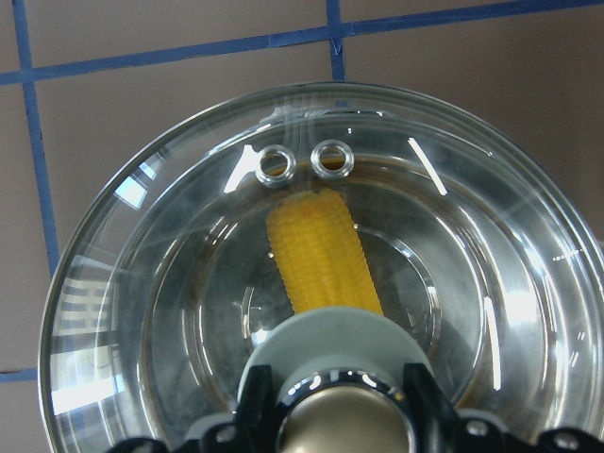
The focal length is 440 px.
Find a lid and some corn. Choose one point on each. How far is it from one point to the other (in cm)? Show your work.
Lid: pixel (142, 283), depth: about 21.6 cm
Corn: pixel (316, 254), depth: about 23.9 cm
Offset in the image plane: about 8.8 cm
Depth offset = 23.9 - 21.6 = 2.3 cm
Straight-line distance = sqrt(offset in the image plane^2 + depth offset^2) = sqrt(8.8^2 + 2.3^2) = 9.1 cm
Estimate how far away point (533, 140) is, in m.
0.32
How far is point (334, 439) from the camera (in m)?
0.12
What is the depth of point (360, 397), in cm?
12.8
